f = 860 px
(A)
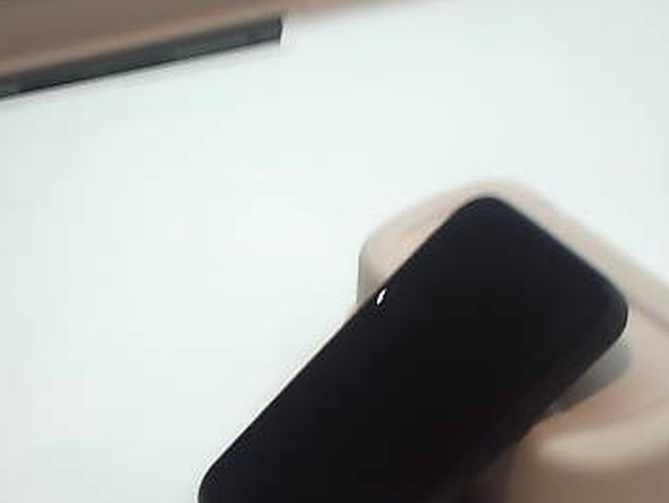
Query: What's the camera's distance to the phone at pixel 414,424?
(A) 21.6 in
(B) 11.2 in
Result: (B) 11.2 in
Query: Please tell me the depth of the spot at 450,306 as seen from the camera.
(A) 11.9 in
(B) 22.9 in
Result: (A) 11.9 in
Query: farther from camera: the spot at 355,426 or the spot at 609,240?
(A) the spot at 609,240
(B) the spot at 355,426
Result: (A) the spot at 609,240
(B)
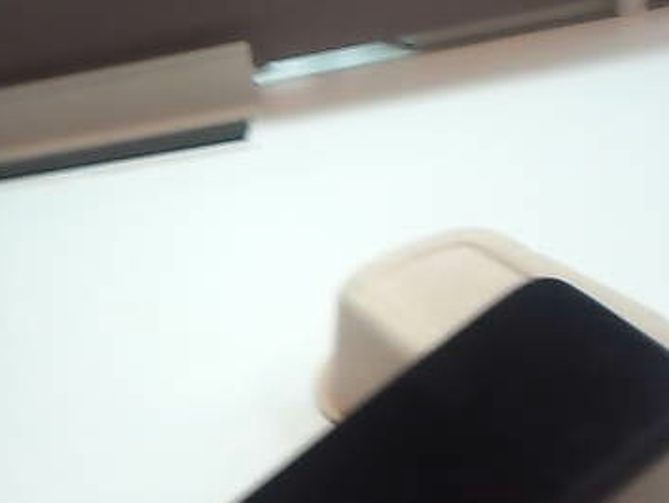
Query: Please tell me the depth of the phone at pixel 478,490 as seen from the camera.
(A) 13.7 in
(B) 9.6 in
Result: (B) 9.6 in
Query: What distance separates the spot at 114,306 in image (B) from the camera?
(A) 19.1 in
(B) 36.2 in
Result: (A) 19.1 in
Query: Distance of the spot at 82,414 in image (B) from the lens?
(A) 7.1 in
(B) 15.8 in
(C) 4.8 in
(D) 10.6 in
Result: (B) 15.8 in
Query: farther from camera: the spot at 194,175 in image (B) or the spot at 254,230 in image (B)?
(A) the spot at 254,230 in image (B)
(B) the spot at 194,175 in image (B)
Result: (B) the spot at 194,175 in image (B)
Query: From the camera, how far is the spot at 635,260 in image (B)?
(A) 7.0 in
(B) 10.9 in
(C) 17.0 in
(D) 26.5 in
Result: (C) 17.0 in
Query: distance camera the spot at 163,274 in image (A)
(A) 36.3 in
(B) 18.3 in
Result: (B) 18.3 in
